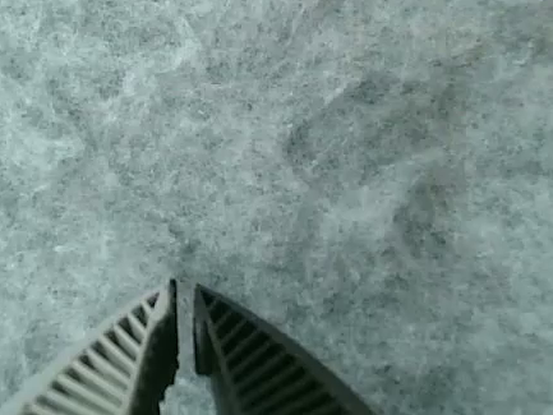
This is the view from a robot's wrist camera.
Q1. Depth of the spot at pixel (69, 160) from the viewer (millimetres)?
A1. Approx. 147 millimeters.

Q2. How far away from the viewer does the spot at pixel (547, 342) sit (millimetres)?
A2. Approx. 141 millimeters.

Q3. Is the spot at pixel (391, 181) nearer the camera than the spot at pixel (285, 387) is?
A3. No.

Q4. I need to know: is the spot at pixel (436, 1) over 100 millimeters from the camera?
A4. Yes.

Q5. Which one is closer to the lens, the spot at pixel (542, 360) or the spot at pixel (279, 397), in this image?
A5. The spot at pixel (279, 397).

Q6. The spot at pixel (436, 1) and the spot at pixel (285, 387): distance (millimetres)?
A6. Approx. 117 millimeters.

